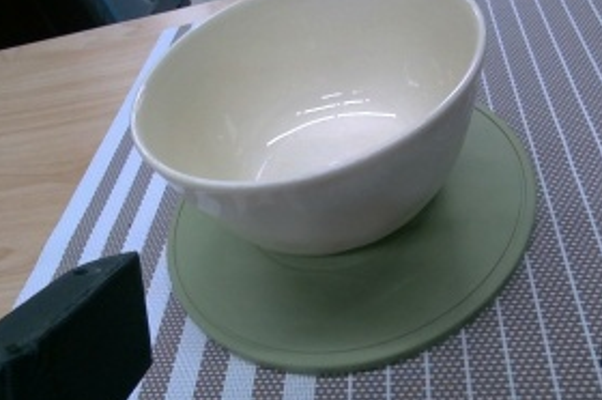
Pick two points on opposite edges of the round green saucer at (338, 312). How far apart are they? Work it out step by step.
True size ≈ 14.1 cm
Edges: (189, 315), (534, 202)
Size in pixels = √((534 − 189)² + (315 − 202)²) = 363 px
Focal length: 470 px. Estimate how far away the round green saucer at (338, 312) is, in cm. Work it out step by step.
Depth = focal length × true size ÷ size in pixels = 470 × 14.1 ÷ 363 = 18.3 cm
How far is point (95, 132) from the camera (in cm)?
29.8
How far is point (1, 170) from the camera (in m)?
0.30
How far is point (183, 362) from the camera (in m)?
0.18
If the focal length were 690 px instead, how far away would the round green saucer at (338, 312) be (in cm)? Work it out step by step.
Depth = focal length × true size ÷ size in pixels = 690 × 14.1 ÷ 363 = 26.8 cm
